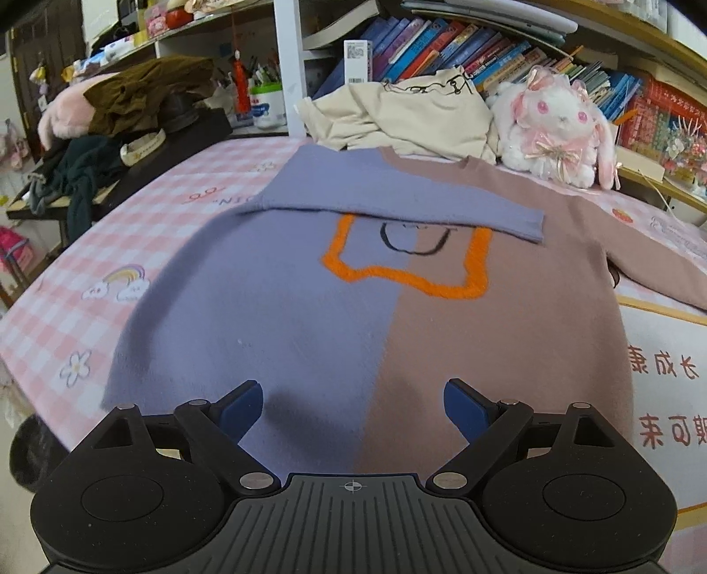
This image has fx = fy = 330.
Tell me how far into the scene the white-pink plush rabbit at <556, 127> sits, measured from the camera.
[1] 35.5cm
[2] 78.1cm
Answer:
1
I want to know how far the spot at <558, 261> is from the camera.
[1] 56.8cm
[2] 25.9cm
Answer:
2
the camera and the cream garment at <407, 119> less than 20cm apart?
[1] No
[2] Yes
Answer:
1
the depth at the sweater at <354, 310>?
[1] 41.5cm
[2] 144.5cm
[3] 22.3cm
[4] 77.5cm
Answer:
3
Give the depth of the spot at <413, 339> relative to the camera.
[1] 42.4cm
[2] 20.3cm
[3] 9.7cm
[4] 4.6cm
Answer:
2
How long would a straight line from the spot at <413, 339> to the cream garment at <407, 119> be?
[1] 78.7cm
[2] 21.8cm
[3] 149.5cm
[4] 41.4cm
Answer:
4
What is the true 3D distance from the spot at <304, 107> to the pink checked bed cover at <132, 239>?
[1] 14.1cm
[2] 35.1cm
[3] 55.5cm
[4] 22.2cm
Answer:
2
ok so the pink checked bed cover at <132, 239> and the spot at <111, 387>, which one is further away from the camera in this shot
[1] the spot at <111, 387>
[2] the pink checked bed cover at <132, 239>
Answer:
2
